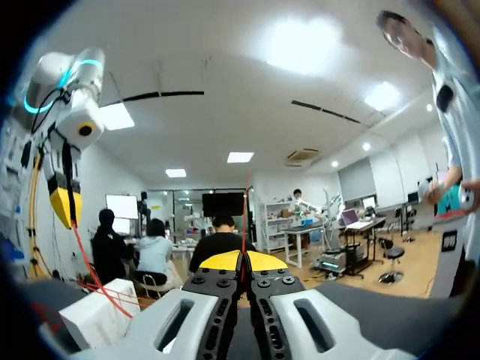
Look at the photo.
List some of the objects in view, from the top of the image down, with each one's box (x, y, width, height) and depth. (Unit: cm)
black monitor: [202, 192, 42, 25], 227.6 cm
white monitor: [106, 195, 32, 24], 190.4 cm
white monitor: [362, 196, 14, 12], 395.5 cm
white monitor: [112, 218, 18, 17], 186.6 cm
white box: [268, 225, 10, 8], 461.7 cm
white box: [270, 238, 9, 10], 448.2 cm
white chair: [140, 274, 35, 24], 100.3 cm

